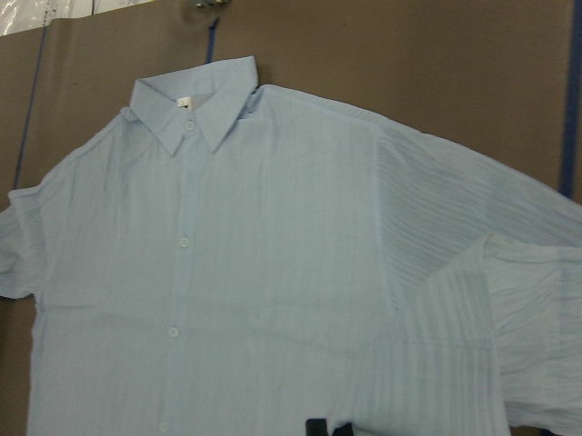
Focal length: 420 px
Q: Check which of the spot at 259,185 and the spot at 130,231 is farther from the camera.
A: spot at 130,231
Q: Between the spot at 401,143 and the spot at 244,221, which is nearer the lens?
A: spot at 401,143
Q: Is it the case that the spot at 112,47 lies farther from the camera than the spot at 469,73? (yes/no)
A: yes
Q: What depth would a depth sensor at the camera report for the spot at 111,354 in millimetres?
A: 538
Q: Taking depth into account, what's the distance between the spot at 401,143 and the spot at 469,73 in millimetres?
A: 90
